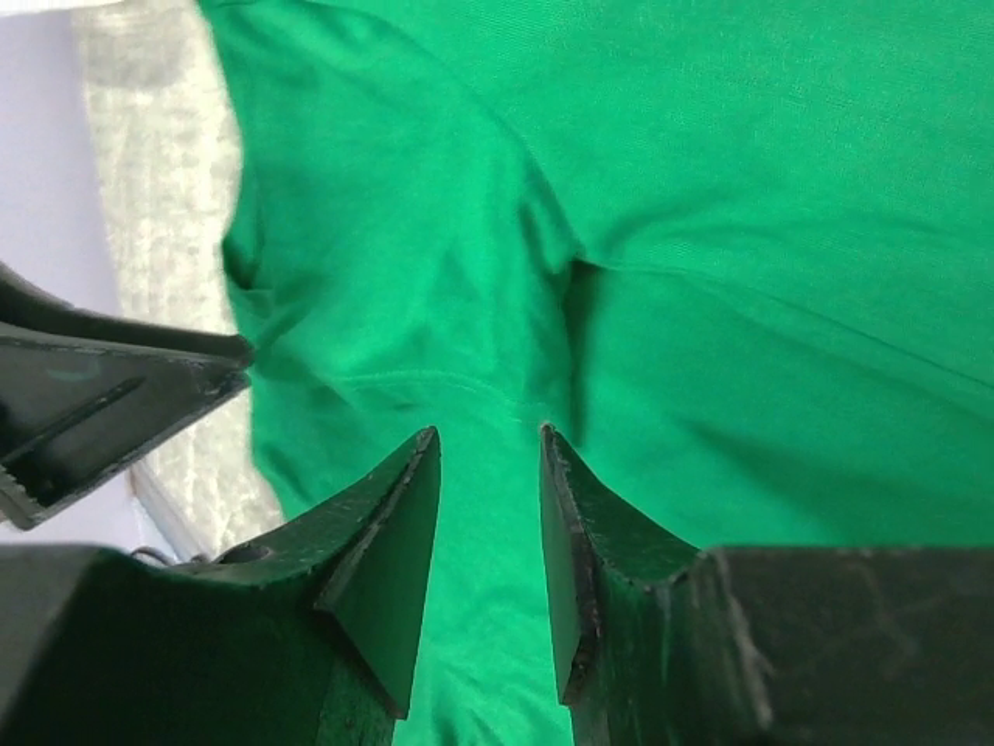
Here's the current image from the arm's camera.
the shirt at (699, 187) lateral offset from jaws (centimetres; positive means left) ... -4.6
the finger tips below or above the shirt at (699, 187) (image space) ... below
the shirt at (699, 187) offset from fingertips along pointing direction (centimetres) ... 3.4
